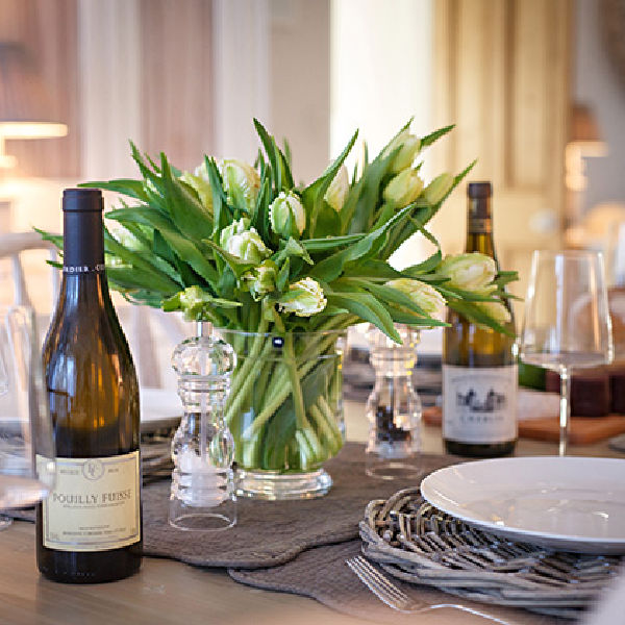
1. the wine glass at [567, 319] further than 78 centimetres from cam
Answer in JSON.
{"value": true}
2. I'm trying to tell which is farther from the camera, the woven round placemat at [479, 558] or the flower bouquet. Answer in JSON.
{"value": "flower bouquet"}
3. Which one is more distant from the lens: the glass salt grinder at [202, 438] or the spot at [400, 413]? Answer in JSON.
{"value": "spot at [400, 413]"}
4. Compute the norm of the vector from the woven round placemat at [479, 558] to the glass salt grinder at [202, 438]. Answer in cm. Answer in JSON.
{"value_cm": 29}
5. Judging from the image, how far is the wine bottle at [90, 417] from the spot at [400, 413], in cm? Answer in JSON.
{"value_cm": 42}
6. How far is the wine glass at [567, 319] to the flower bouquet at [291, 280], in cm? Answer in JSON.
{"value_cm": 38}
